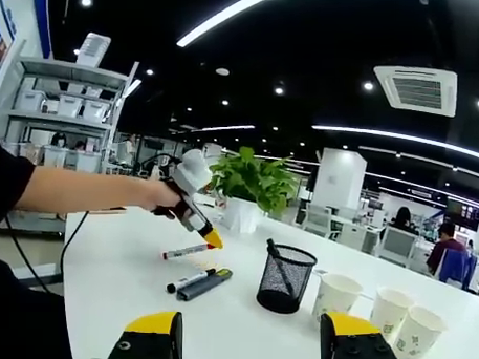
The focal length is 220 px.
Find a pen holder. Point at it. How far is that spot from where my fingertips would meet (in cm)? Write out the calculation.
Where the fingertips would meet: pixel (262, 304), depth ≈ 12.8 cm
Pen holder: pixel (288, 266), depth ≈ 33.5 cm
Ahead = object depth - fingertip depth = 33.5 - 12.8 = 20.7 cm
Right of the fingertips ≈ 5.9 cm
Down from the fingertips ≈ 2.7 cm
Straight-line distance = sqrt(ahead^2 + right^2 + down^2) = sqrt(20.7^2 + 5.9^2 + 2.7^2) = 21.7 cm
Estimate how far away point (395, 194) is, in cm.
492.8
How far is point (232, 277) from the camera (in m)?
0.45
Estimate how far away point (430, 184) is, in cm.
436.1
